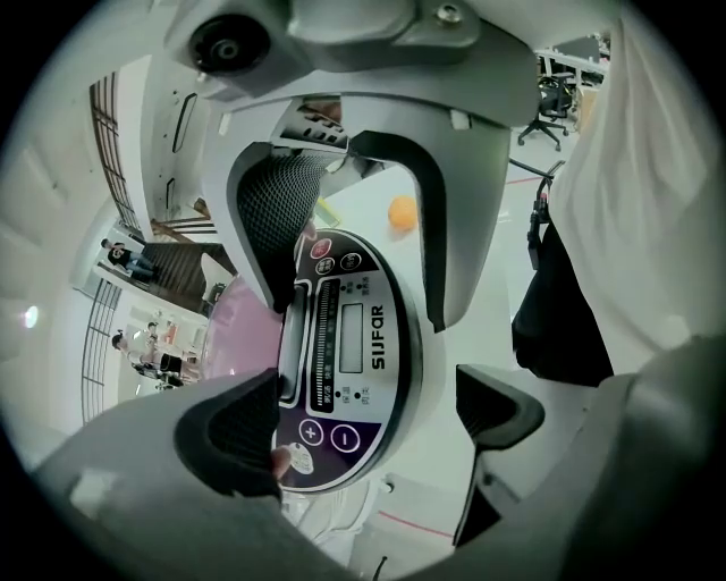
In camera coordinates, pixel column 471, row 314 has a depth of 24 cm.
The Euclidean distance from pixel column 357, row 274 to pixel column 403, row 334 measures 5 cm.
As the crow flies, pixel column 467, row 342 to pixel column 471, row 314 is 4 cm.
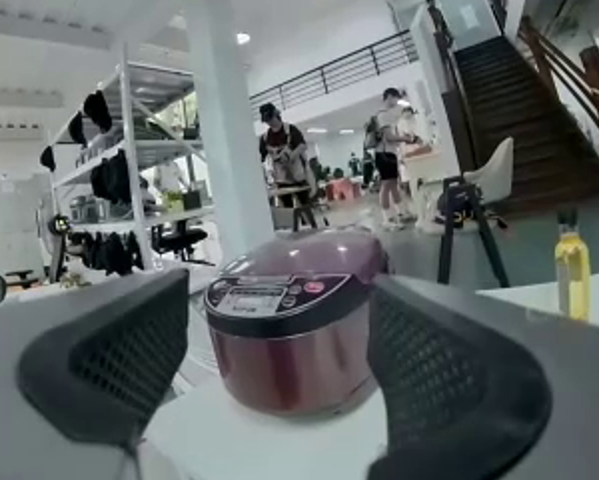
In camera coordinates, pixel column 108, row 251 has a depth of 149 cm.
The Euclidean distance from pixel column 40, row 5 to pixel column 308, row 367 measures 300 cm.
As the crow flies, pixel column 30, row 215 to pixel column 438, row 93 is 628 cm.
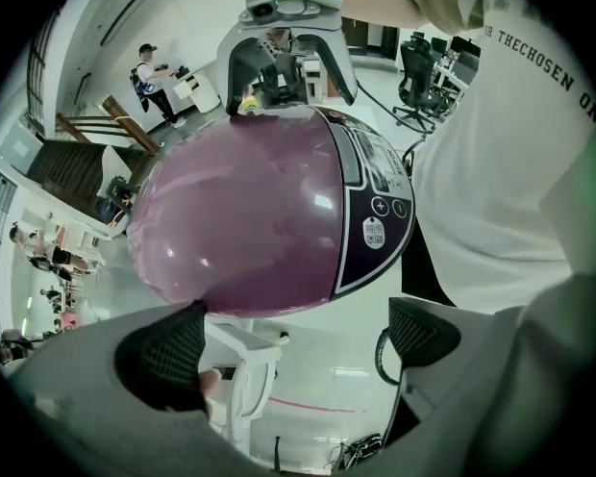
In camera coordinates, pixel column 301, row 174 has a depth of 10 cm.
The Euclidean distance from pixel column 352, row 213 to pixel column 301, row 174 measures 4 cm.
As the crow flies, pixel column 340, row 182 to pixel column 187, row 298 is 15 cm.
